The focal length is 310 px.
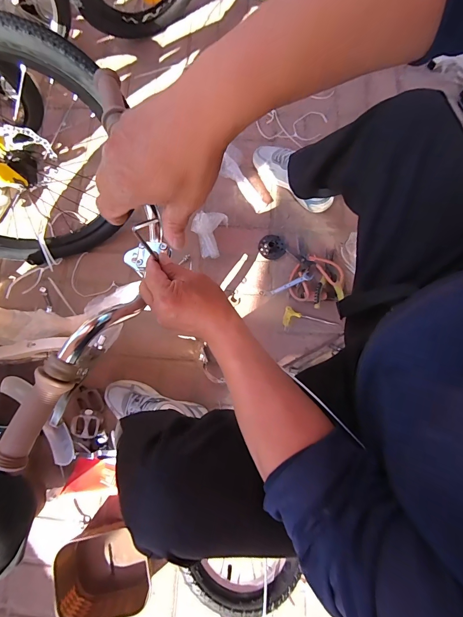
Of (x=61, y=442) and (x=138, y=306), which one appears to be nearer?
(x=138, y=306)

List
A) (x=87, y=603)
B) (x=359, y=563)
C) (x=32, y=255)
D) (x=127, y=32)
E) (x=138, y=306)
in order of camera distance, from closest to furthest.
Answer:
1. (x=359, y=563)
2. (x=138, y=306)
3. (x=87, y=603)
4. (x=32, y=255)
5. (x=127, y=32)

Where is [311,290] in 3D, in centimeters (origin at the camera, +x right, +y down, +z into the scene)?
(20.9, -5.3, 86.8)

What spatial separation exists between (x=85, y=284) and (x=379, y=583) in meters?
0.843

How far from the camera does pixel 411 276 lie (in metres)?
0.443

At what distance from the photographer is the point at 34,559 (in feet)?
2.349

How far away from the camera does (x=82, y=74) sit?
530 mm

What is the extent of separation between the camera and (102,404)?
78.1cm

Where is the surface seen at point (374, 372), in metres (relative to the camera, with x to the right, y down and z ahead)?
(0.152, 0.067, 0.359)

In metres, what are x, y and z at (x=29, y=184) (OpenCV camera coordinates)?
(-0.440, -0.272, 0.622)

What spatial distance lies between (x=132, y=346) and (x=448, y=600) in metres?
0.740

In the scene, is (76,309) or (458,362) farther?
(76,309)

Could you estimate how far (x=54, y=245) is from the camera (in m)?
0.806

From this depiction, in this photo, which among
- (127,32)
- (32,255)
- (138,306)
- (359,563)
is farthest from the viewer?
(127,32)

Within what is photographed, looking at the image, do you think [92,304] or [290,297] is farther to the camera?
[290,297]

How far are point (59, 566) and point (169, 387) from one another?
44.1cm

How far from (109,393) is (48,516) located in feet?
1.051

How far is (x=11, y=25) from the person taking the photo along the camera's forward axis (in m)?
0.442

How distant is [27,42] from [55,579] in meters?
1.043

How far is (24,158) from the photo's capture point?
615mm

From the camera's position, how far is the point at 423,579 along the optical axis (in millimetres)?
209

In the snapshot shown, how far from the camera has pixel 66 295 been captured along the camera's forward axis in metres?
0.823

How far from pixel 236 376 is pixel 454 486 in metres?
0.195
